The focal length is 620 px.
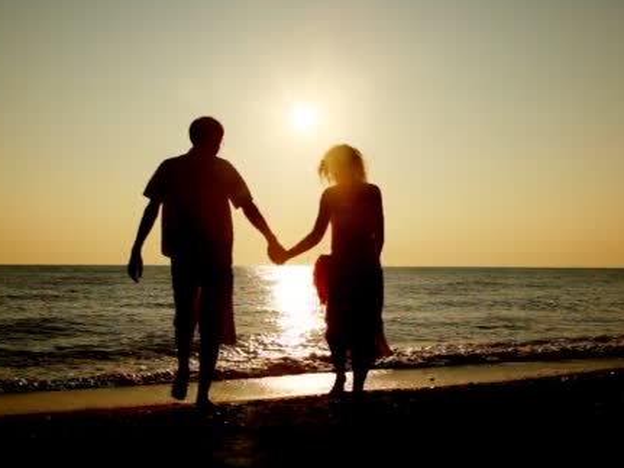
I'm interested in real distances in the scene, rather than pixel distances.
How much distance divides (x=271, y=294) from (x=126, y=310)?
2603 centimetres

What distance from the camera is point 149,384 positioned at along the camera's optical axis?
9996mm

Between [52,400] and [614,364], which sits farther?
[614,364]

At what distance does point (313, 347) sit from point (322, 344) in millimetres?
1019

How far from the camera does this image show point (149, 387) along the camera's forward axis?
370 inches

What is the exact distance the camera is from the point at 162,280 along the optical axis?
78.2 m

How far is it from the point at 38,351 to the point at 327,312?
1265 cm

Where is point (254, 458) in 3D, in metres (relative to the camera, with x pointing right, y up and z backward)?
(-0.34, -1.30, -3.57)

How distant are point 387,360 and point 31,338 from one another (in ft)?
39.7

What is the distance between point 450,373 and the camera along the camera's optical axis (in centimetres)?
1103

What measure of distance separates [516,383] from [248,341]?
11.4 metres

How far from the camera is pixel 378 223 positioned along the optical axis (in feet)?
19.7

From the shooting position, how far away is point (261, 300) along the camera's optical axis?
153 ft

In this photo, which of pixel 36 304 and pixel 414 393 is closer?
pixel 414 393

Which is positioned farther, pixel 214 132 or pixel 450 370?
pixel 450 370

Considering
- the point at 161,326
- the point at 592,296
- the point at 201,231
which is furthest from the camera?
the point at 592,296

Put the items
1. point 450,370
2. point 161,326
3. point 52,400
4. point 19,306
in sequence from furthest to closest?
point 19,306 > point 161,326 > point 450,370 > point 52,400

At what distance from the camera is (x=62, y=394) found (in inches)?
356

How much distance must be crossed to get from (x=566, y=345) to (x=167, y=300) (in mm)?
30283

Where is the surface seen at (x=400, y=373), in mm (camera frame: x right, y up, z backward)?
(1551, -2450, -11013)

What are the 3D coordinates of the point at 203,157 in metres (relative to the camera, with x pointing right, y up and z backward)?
(-0.91, 0.65, -5.16)

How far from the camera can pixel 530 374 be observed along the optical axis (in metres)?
10.7

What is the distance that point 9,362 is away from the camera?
14.2 m
